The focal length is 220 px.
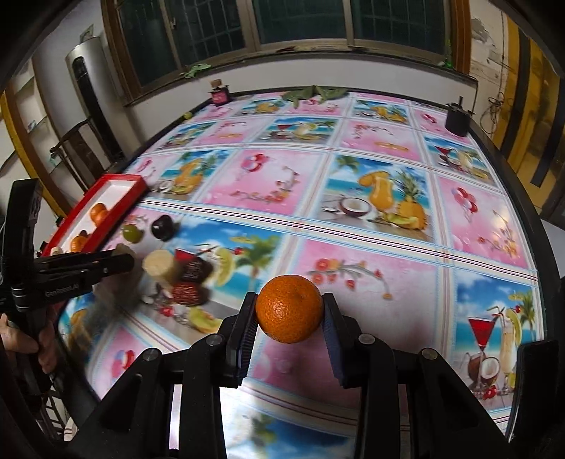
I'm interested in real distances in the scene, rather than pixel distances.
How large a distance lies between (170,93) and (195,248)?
1827mm

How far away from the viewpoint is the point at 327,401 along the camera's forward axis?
11.6 cm

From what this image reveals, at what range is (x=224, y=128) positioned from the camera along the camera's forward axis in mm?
416

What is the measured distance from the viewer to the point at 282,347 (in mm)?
145

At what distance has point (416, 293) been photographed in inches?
6.04

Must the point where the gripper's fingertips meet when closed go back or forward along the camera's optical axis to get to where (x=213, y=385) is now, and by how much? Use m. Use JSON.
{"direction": "back", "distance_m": 0.077}

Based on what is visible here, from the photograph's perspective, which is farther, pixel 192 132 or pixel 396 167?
pixel 192 132

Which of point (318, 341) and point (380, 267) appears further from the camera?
point (380, 267)

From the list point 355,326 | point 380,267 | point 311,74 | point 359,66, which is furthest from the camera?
point 311,74

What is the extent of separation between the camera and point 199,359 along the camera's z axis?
0.061 metres

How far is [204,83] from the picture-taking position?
46.21 inches

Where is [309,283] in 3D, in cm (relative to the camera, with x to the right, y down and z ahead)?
(1.1, 2.0, 10.8)

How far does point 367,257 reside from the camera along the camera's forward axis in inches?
7.15

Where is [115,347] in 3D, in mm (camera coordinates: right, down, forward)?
(-174, 105, 147)

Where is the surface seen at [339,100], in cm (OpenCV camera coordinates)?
(12.6, -35.2, 44.5)

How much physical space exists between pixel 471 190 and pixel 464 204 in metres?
0.045

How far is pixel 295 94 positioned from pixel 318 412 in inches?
25.98

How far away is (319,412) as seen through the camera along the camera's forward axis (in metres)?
0.111

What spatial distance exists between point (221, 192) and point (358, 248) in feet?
0.593

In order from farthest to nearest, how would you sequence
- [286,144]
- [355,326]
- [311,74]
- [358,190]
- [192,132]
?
[311,74], [192,132], [286,144], [358,190], [355,326]

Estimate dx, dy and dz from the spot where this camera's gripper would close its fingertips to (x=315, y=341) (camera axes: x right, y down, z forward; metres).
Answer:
(0.018, 0.035, 0.016)

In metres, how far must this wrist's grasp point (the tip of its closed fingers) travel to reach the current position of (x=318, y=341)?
0.043

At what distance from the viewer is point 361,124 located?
0.349 metres

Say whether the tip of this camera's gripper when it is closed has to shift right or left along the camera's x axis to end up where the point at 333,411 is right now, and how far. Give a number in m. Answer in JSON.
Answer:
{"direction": "right", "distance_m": 0.029}

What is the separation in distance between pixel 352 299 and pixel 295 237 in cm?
7.8

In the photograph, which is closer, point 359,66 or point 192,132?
point 192,132

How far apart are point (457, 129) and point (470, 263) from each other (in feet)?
1.160
